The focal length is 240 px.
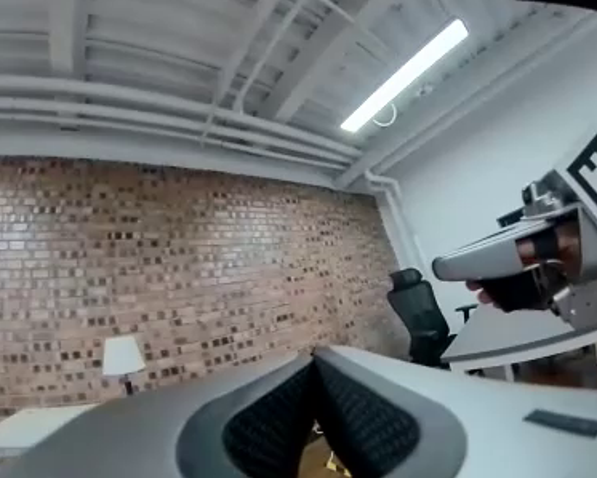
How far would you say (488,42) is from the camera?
1564mm

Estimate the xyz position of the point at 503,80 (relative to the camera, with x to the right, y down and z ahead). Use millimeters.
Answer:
(1745, -1347, 1432)

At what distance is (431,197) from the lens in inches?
102.67

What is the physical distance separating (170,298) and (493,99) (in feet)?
11.407

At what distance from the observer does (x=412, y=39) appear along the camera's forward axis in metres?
1.582

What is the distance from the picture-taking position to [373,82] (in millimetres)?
2029

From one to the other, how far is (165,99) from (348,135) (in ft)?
6.904

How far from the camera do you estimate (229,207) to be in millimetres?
1917

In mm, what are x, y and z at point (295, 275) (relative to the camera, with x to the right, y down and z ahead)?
(-27, 316, 2044)

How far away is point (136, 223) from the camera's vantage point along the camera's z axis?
4.721 ft

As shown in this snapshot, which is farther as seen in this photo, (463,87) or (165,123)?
(463,87)

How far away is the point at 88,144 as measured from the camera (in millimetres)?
1353

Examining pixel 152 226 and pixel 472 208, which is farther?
pixel 472 208

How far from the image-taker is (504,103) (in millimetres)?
1830

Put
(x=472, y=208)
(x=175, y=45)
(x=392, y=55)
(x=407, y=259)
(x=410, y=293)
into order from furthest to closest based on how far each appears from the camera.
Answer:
1. (x=407, y=259)
2. (x=472, y=208)
3. (x=410, y=293)
4. (x=392, y=55)
5. (x=175, y=45)

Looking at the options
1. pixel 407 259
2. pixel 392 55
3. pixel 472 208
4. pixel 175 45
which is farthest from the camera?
pixel 407 259

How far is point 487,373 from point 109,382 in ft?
8.848

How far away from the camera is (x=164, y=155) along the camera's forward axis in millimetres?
1699

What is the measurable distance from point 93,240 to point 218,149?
127.1 cm

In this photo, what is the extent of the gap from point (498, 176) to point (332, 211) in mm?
1840

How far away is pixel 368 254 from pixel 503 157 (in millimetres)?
1825

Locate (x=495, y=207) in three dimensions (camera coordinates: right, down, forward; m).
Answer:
(2.046, -0.323, 2.076)
